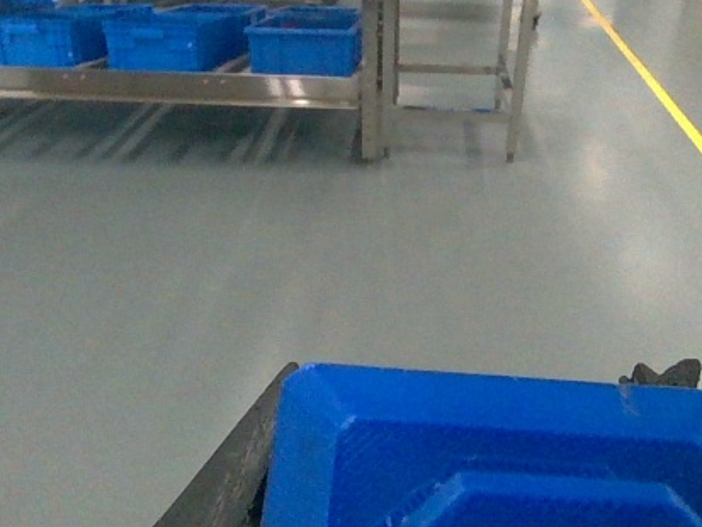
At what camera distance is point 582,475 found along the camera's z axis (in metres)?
0.06

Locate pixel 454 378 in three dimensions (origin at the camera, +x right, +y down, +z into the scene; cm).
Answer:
(1.1, 1.2, 7.0)

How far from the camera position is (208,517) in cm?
6.8

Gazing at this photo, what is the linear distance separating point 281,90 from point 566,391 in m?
2.29

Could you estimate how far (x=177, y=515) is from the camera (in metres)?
0.07

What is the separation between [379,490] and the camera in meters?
0.06

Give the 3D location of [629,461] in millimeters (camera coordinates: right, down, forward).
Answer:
(26, 19, 63)

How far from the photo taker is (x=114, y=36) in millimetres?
2294

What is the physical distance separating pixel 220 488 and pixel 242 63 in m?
2.48

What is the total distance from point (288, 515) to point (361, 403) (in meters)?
0.01

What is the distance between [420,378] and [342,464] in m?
0.01

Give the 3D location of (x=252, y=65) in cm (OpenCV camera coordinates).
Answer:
(-32.0, -64.9, 226.1)

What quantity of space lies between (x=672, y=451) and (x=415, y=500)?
0.03 metres

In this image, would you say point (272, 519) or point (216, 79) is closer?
point (272, 519)

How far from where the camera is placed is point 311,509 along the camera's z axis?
0.06 metres

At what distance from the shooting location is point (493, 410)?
0.212 feet

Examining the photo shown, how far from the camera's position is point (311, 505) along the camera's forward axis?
2.45 inches

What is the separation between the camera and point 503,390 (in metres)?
0.07

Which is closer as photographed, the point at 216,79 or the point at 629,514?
the point at 629,514
